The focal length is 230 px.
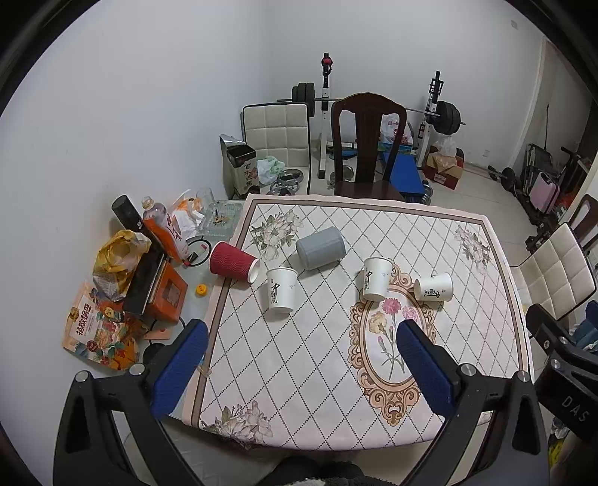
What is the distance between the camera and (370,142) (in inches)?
43.37

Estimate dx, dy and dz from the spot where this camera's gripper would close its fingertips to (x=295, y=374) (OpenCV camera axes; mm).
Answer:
(-10, 211, 293)

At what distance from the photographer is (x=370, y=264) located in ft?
1.659

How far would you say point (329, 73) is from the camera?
1480 mm

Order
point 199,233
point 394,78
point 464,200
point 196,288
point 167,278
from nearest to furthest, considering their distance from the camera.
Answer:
point 167,278, point 196,288, point 199,233, point 394,78, point 464,200

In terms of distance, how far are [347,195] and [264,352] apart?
1.034m

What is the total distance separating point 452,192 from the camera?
1.844 m

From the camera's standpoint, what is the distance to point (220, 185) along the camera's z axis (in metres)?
1.071

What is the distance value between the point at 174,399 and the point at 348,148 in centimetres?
240.5

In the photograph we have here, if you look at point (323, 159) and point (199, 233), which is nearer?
point (199, 233)

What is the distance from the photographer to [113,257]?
40.3cm

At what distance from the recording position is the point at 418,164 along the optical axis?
6.408ft

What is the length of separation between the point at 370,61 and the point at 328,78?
426mm

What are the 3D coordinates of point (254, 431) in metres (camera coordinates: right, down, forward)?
(-0.092, 0.353, 0.350)

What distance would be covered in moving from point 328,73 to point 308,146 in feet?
2.984

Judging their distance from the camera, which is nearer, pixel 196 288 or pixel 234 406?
pixel 234 406

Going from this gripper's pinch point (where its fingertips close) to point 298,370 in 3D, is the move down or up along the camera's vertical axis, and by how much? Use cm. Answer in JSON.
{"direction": "down", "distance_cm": 20.4}

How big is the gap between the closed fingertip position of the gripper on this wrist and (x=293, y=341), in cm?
37.0

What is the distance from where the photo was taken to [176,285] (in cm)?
50.7

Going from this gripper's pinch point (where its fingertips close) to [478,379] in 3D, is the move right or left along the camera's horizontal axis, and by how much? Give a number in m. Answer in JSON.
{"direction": "right", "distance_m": 0.070}

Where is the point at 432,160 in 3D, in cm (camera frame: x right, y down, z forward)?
(125.8, -88.9, 180.2)

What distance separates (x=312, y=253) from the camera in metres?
0.516

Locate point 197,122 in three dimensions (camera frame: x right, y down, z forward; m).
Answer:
(-0.416, -0.527, 0.745)

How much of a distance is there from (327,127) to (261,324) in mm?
2069

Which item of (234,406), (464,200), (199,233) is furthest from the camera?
(464,200)

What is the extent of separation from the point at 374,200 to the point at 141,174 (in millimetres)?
732

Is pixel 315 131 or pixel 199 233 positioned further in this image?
pixel 315 131
